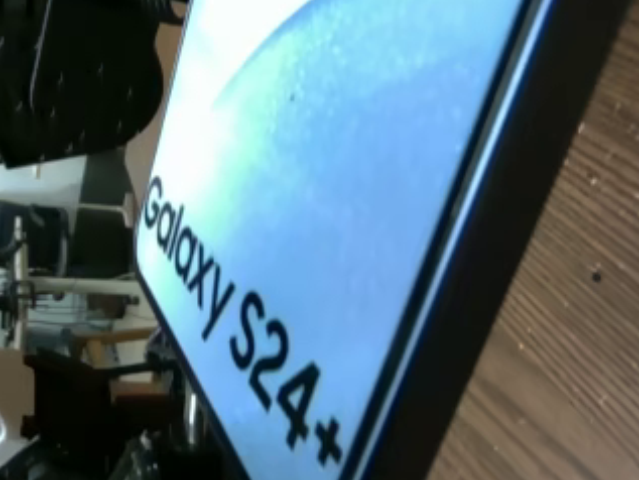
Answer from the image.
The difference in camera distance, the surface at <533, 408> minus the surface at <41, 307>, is -261 centimeters.
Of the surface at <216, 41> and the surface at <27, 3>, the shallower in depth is the surface at <216, 41>.
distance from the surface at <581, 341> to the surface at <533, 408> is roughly 3 centimeters
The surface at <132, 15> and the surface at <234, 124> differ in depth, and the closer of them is the surface at <234, 124>.
